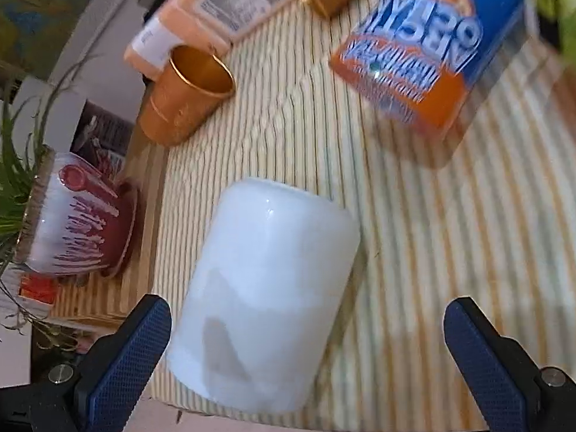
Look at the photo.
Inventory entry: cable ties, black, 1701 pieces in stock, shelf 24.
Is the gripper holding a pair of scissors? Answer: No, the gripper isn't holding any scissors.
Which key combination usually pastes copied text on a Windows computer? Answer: Ctrl+V
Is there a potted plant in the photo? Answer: Yes, on the left.
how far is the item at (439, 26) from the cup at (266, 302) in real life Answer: roughly 135 millimeters
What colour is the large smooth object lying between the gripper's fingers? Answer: White
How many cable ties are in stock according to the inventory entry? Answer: There are 1701 pieces in stock.
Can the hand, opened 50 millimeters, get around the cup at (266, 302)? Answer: no
